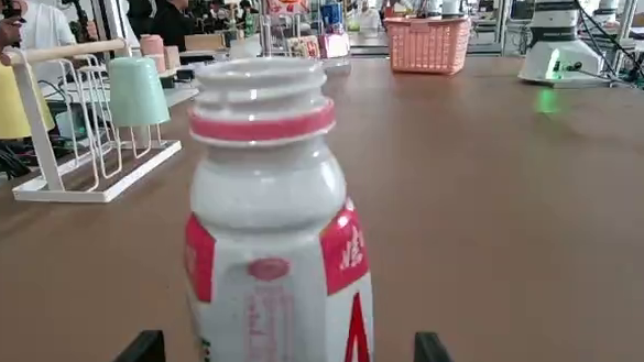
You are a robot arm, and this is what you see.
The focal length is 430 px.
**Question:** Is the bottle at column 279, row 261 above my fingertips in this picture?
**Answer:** Yes.

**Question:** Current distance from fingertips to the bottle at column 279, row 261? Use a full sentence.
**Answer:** The bottle at column 279, row 261 lies roughly 0.058 m from the fingertips.

